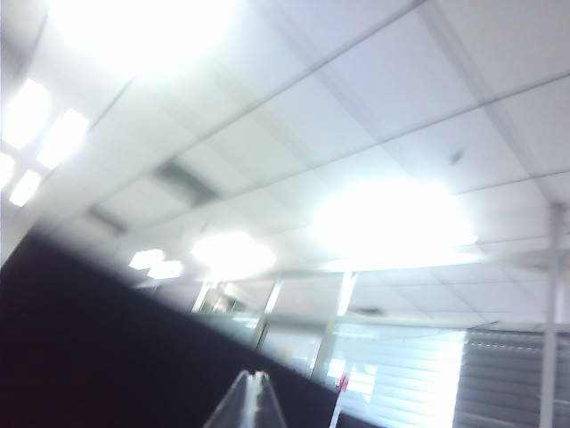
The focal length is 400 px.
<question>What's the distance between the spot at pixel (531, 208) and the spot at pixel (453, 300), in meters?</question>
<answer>1.14</answer>
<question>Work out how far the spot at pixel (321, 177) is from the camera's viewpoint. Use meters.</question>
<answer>2.15</answer>
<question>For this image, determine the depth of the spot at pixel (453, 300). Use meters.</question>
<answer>2.80</answer>
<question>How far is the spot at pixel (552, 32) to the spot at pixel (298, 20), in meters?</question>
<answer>0.82</answer>
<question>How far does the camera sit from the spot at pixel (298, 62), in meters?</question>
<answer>1.62</answer>
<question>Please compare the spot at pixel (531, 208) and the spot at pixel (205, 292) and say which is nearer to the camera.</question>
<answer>spot at pixel (531, 208)</answer>
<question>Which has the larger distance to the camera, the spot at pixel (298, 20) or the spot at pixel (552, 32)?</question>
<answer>spot at pixel (298, 20)</answer>
